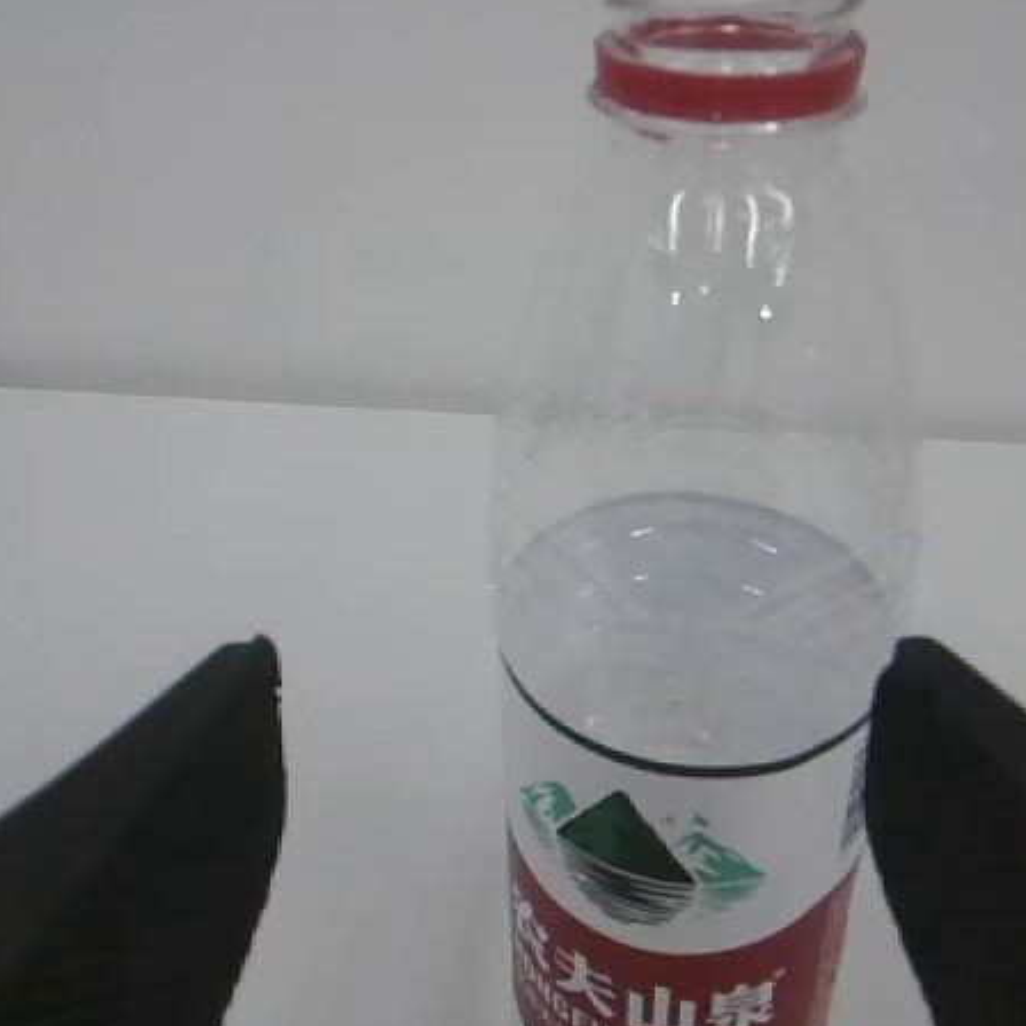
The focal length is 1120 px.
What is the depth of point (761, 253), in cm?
41.8
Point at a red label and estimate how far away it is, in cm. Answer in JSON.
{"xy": [679, 981], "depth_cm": 17.4}
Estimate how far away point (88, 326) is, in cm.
47.1
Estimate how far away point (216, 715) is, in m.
0.10
